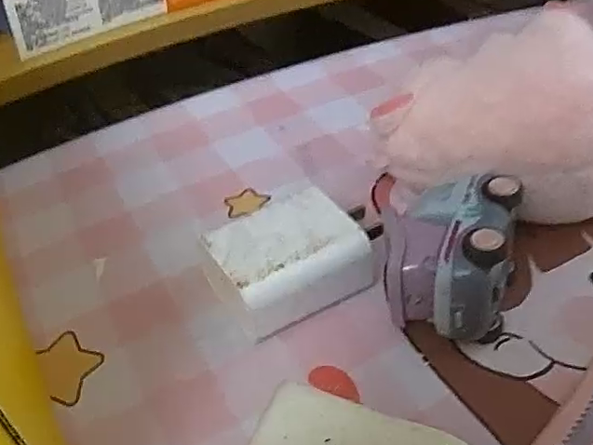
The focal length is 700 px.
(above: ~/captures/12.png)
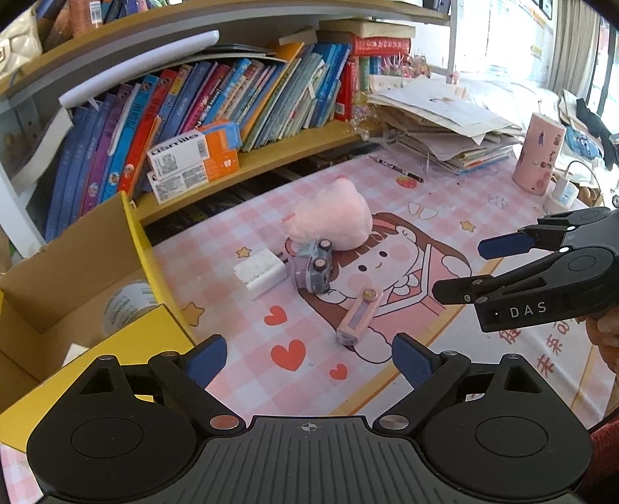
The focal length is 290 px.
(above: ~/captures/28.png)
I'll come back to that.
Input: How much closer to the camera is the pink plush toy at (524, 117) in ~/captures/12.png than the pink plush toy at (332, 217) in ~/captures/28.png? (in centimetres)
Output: 8.1
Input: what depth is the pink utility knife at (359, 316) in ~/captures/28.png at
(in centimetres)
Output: 28.1
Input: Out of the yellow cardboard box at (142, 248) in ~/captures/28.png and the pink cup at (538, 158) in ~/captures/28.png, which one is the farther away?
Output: pink cup
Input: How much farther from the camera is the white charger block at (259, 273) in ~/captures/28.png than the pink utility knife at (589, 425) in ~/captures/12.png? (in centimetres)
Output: 11.1
